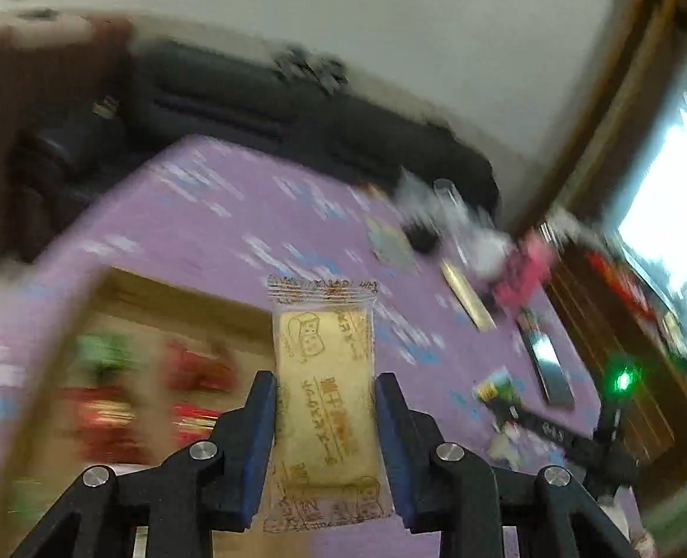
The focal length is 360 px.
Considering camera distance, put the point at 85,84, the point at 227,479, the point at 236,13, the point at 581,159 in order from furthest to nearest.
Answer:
the point at 581,159
the point at 236,13
the point at 85,84
the point at 227,479

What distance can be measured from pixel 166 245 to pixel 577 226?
1489 millimetres

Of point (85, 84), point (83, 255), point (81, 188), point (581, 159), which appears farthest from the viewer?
point (581, 159)

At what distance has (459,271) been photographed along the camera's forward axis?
2.286 ft

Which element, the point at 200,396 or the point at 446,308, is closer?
the point at 200,396

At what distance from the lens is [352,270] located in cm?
53.7

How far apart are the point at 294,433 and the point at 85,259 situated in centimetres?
34.5

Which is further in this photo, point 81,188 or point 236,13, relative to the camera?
point 236,13

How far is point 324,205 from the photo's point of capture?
0.670 meters

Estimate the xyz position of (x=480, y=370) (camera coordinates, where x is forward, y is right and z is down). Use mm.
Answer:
(478, 195, 129)

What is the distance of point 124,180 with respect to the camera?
1087mm

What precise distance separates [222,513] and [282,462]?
45 millimetres

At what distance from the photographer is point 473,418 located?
0.401 m

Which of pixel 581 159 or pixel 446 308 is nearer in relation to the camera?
pixel 446 308

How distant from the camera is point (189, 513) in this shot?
54mm

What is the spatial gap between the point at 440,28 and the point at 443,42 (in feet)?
0.237

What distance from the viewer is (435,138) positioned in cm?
158.0

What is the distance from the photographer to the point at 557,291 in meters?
1.329

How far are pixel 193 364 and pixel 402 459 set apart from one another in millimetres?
235

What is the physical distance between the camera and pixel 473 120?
1675 millimetres

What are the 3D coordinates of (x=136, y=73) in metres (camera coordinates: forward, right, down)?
(1.200, -0.883, -0.906)

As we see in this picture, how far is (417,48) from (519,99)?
611 millimetres

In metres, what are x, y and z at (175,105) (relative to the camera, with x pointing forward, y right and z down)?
(1.295, -0.702, -0.744)
